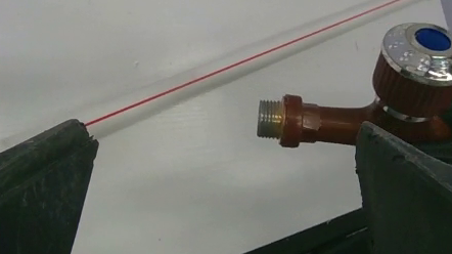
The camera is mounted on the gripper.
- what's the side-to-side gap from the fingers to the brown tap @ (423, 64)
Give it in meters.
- For the fingers to line up with the brown tap @ (423, 64), the hand should shift 0.083 m right.
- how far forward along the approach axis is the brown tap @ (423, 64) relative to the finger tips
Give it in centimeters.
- The brown tap @ (423, 64) lies ahead of the gripper tips, along the gripper axis, by 4.1 cm.
